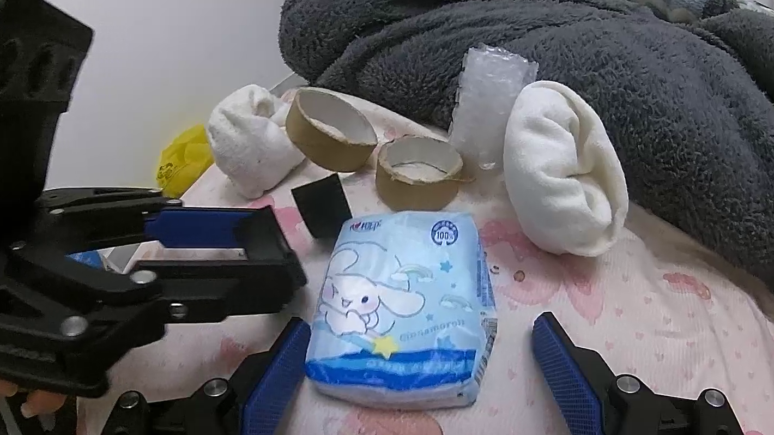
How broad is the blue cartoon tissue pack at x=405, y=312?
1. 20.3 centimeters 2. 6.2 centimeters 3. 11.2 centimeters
2.
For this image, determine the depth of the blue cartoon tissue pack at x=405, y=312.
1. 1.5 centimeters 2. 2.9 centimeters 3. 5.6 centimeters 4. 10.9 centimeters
4.
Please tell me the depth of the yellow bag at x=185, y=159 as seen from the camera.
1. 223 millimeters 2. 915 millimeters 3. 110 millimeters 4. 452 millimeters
2.
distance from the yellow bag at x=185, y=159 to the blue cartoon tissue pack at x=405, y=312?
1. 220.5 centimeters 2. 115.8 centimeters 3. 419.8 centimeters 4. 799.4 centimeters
2.
